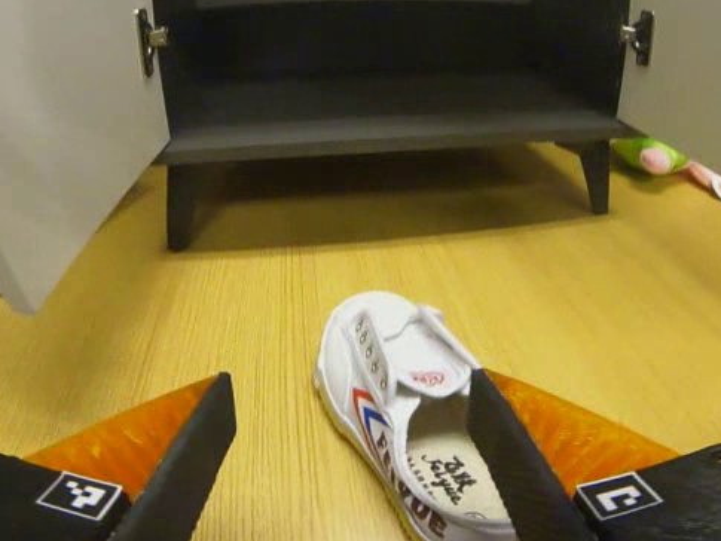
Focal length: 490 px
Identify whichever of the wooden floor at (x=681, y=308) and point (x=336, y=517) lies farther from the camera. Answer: The wooden floor at (x=681, y=308)
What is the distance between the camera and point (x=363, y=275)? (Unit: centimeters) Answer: 42.2 centimetres
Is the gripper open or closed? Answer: Open
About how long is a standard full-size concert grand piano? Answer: A concert grand piano is about 2.7 metres long.
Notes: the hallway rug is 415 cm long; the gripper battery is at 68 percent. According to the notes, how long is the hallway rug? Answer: The hallway rug is 415 cm long.
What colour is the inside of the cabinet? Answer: Black or very dark grey
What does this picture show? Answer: A gripper with orange and black fingers is around a white shoe on a wood-look surface, in front of a dark cabinet with its pale doors open.
